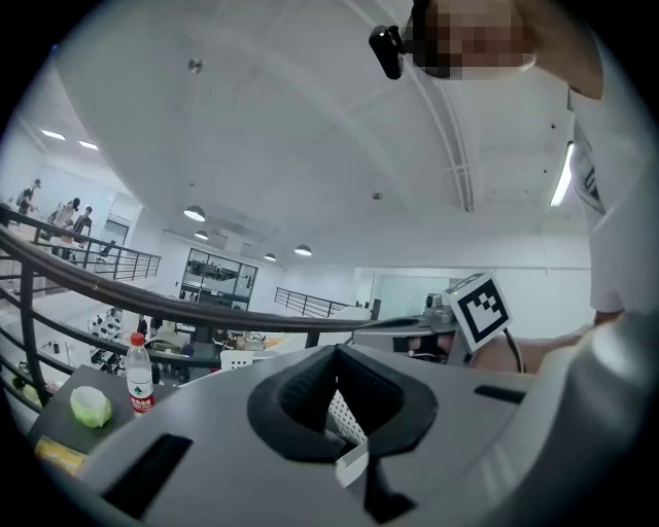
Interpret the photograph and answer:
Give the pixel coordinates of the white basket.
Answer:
(341, 414)

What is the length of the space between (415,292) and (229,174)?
6.255 metres

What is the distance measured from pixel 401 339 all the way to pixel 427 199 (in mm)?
3769

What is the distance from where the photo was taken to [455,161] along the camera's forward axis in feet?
5.668

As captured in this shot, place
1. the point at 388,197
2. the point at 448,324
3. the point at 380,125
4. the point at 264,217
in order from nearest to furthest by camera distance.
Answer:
the point at 448,324 < the point at 380,125 < the point at 388,197 < the point at 264,217

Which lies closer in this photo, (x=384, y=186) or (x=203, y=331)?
(x=384, y=186)

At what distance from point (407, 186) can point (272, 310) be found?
6450mm

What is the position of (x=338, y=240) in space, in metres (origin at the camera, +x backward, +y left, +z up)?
(-5.031, -0.211, 0.835)

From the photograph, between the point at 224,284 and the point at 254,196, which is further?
the point at 224,284

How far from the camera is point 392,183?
2.813 m

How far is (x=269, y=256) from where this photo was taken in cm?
611.3

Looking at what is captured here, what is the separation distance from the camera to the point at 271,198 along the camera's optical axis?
385.7 centimetres

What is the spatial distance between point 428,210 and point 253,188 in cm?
437.1

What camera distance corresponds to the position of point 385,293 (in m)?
5.412

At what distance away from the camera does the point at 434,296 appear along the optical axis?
0.193 metres

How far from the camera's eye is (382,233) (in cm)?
407.7

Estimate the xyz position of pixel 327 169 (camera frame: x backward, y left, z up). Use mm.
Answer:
(-2782, 76, 1910)

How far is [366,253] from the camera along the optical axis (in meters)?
4.351
